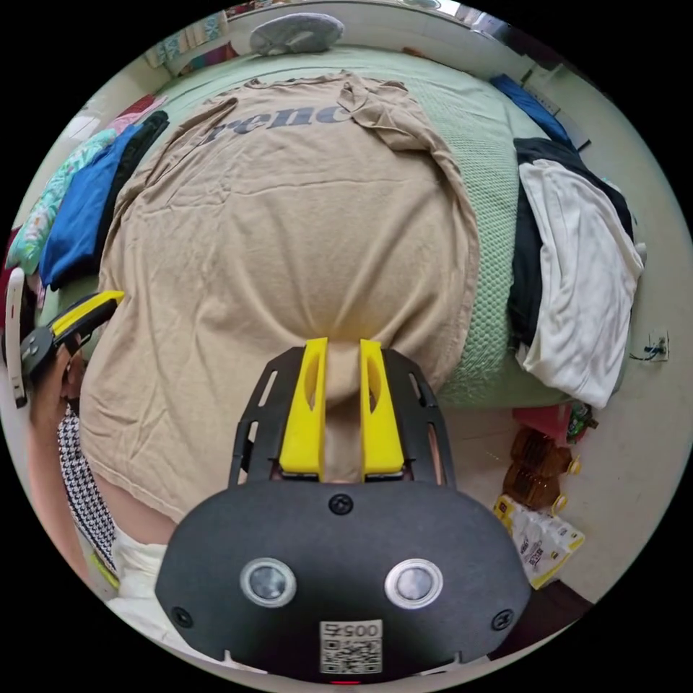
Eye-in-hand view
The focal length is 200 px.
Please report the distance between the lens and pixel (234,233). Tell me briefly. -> Roughly 15.7 cm from the viewpoint.
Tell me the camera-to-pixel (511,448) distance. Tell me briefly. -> About 71.5 cm from the camera.
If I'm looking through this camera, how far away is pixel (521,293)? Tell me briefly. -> Estimated at 15.5 cm.
